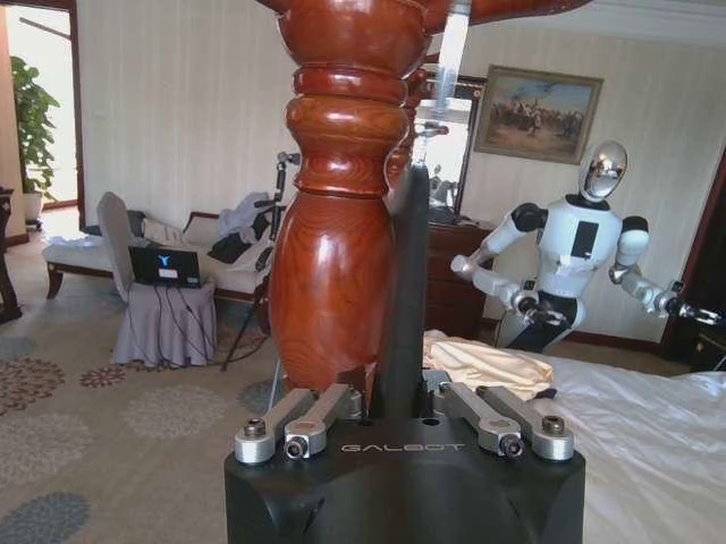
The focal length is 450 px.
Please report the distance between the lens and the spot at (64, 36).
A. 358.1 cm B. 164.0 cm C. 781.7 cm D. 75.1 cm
A.
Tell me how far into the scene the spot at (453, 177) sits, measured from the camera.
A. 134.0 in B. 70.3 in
A.
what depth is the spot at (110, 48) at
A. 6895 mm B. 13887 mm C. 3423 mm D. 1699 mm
C.
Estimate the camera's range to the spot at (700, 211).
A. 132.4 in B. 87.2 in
A.
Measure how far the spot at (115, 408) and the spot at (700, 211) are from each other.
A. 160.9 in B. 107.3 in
A.
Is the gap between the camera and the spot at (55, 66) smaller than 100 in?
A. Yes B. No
B.
